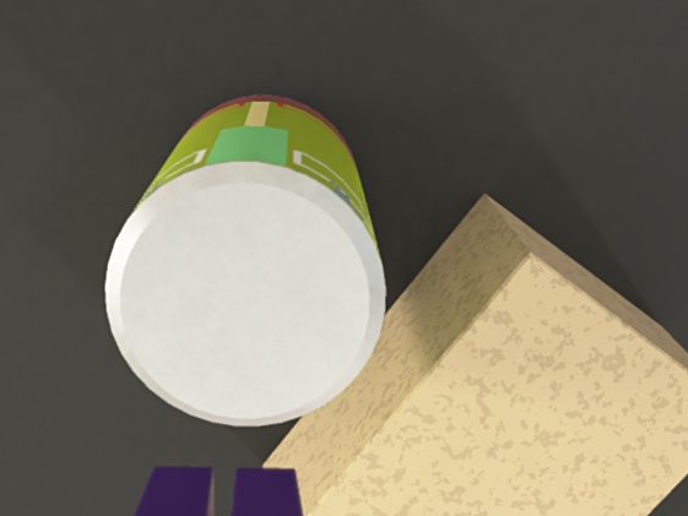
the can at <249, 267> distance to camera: 225 millimetres.
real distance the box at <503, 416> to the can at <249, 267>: 105 millimetres.
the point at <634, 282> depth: 360 millimetres.
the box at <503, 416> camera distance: 292 millimetres.
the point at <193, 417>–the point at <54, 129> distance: 118 millimetres.
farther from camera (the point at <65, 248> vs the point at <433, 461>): The point at <65, 248>.
